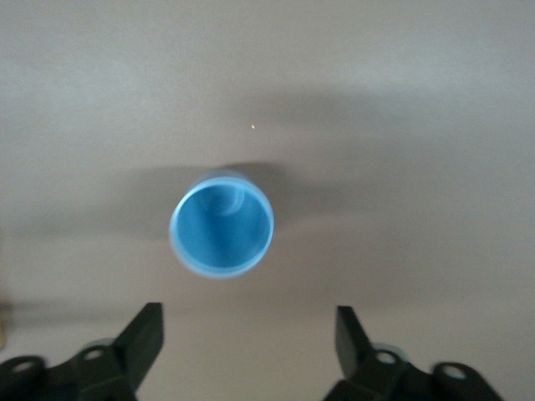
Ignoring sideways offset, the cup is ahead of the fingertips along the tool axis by 18.6 cm.
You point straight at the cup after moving 4.2 cm left and 2.5 cm up.
